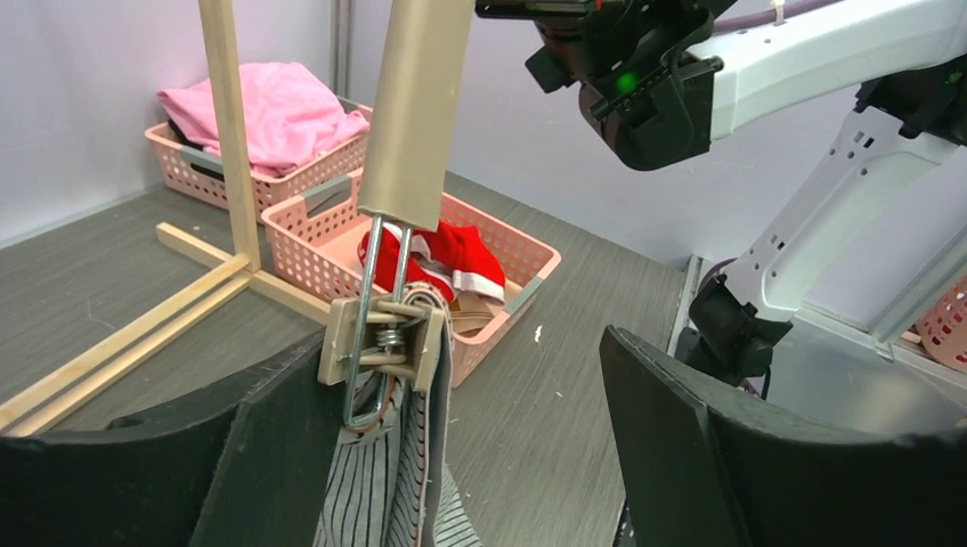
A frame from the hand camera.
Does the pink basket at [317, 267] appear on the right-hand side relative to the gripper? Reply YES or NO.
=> NO
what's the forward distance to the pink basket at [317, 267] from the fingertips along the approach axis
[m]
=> Projected onto the approach axis, the distance from the fingertips to the pink basket at [317, 267] comes to 0.266 m.
